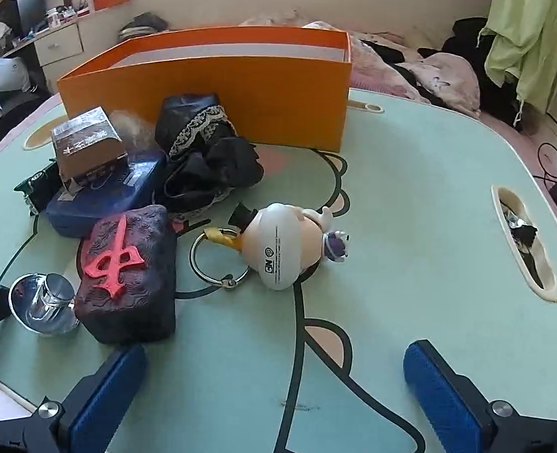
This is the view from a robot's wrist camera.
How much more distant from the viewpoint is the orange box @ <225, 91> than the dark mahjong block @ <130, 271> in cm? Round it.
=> 8 centimeters
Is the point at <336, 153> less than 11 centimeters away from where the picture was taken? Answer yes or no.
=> No
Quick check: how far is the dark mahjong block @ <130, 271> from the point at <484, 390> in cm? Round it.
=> 14 centimeters
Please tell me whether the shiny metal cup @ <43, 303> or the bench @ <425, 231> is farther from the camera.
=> The bench
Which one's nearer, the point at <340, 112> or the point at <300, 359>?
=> The point at <300, 359>
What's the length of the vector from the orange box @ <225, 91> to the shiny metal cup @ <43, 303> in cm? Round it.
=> 15 centimeters
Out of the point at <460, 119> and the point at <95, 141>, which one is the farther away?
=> The point at <460, 119>
